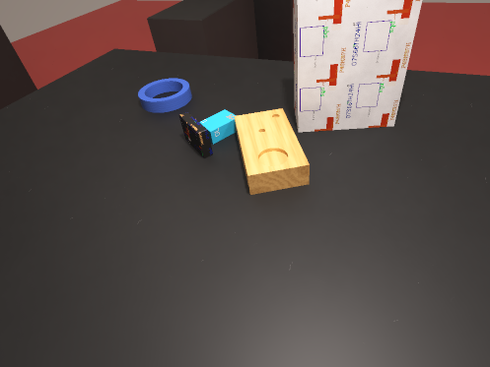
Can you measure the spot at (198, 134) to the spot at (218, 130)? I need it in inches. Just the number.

2.2

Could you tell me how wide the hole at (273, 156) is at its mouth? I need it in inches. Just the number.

1.6

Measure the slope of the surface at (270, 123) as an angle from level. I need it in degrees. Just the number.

2

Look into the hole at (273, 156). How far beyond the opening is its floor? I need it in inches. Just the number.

0.2

